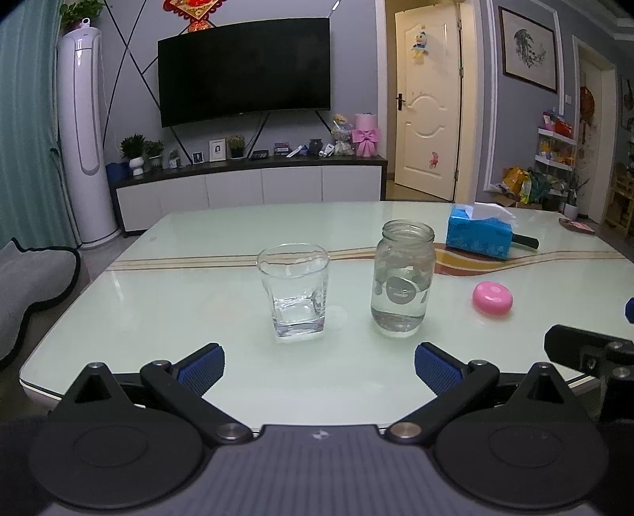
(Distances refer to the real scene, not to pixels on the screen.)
Report the point-to-point distance between the point at (x=464, y=180) and the point at (x=295, y=176). Reply in plain English.

The direct distance between the point at (x=464, y=180) and the point at (x=295, y=176) works out to 4.7ft.

At what distance from the camera does the point at (x=321, y=257) appear? Reply in plain English.

By my estimate, the point at (x=321, y=257) is 1.1ft from the camera.

I need to know: is the point at (x=163, y=327) nearer the camera than the point at (x=319, y=60) is?

yes

Find out if the point at (x=77, y=178) is farther than 3ft from the camera

yes

